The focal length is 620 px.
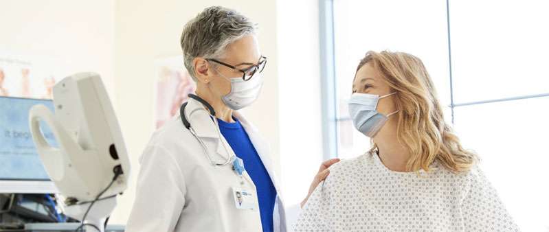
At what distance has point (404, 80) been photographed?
6.25 ft

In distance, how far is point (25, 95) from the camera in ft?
12.9

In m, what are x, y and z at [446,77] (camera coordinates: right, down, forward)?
(0.95, -0.21, 3.46)

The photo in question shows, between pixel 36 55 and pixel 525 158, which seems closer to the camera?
pixel 525 158

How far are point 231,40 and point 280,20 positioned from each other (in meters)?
2.13

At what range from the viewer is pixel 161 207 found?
1.50m

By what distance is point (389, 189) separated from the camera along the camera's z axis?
1922 millimetres

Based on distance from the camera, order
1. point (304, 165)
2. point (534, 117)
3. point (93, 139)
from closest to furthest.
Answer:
point (93, 139) → point (534, 117) → point (304, 165)

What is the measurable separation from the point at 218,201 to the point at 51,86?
289 centimetres

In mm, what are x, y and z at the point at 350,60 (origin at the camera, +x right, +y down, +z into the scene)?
(477, -353, 3934)

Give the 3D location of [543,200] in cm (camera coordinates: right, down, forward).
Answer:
(134, 42, 310)

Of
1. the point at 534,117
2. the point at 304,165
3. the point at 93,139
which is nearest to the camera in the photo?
the point at 93,139

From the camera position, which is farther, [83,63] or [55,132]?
[83,63]

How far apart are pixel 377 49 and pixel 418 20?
0.99ft

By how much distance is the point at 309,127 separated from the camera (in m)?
3.90

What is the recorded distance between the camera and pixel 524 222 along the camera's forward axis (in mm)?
3135

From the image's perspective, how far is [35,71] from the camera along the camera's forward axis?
13.2ft

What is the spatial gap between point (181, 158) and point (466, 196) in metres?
0.85

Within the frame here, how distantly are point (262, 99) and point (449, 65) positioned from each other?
110 centimetres

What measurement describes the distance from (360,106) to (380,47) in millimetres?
1890

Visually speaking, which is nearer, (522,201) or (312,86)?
(522,201)

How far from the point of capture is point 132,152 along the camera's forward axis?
14.5ft

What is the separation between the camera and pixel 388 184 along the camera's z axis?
6.33 feet
